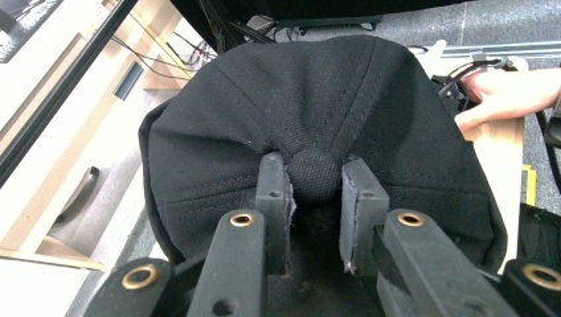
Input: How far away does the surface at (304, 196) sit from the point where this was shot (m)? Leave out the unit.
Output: 0.095
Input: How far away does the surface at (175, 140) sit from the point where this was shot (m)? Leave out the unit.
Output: 0.135
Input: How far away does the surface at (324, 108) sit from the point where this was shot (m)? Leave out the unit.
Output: 0.113
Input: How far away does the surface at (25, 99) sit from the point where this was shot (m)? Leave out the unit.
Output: 1.241
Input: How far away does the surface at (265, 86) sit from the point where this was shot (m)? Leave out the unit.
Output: 0.125
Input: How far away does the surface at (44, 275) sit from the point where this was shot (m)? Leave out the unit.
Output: 1.276
